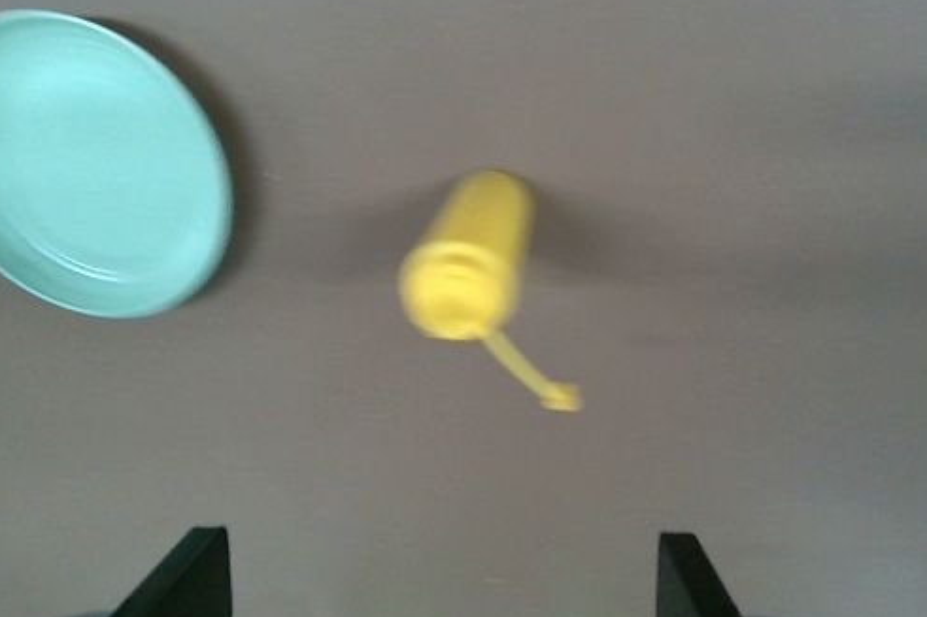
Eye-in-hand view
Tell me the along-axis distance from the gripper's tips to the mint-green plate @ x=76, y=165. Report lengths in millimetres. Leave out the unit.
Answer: 329
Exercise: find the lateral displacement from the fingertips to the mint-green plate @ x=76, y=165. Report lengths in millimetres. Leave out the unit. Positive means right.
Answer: -264
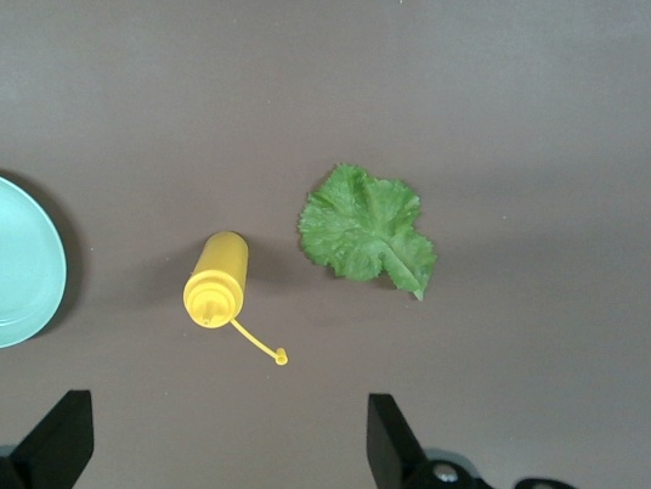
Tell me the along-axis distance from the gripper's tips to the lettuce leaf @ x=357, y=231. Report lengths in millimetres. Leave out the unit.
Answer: 332
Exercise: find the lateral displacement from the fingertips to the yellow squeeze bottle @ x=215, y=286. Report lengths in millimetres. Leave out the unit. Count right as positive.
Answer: -25
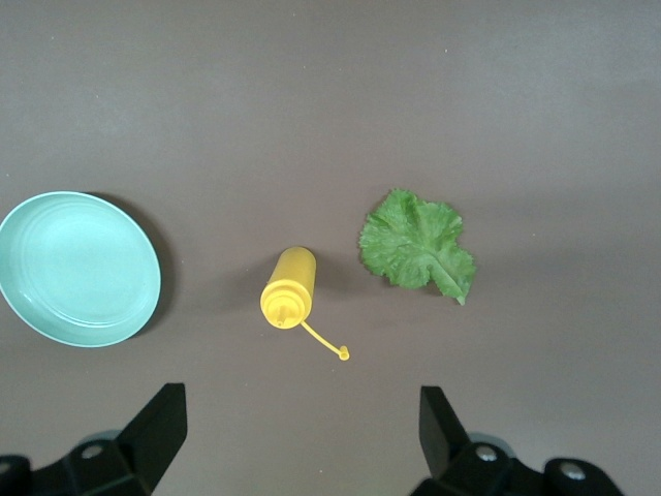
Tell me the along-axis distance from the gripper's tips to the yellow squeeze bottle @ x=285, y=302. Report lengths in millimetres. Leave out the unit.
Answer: 192
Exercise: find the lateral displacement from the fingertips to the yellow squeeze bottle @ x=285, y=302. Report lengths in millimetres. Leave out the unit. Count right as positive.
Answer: -29
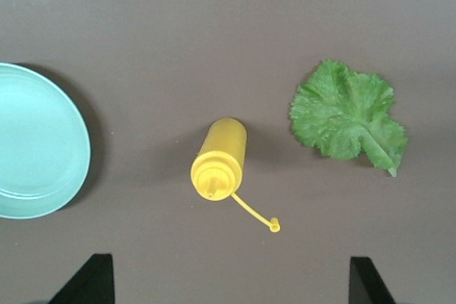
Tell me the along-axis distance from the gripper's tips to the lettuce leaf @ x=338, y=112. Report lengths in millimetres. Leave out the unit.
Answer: 331
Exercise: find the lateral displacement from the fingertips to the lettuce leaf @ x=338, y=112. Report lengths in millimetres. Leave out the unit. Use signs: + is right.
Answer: 108
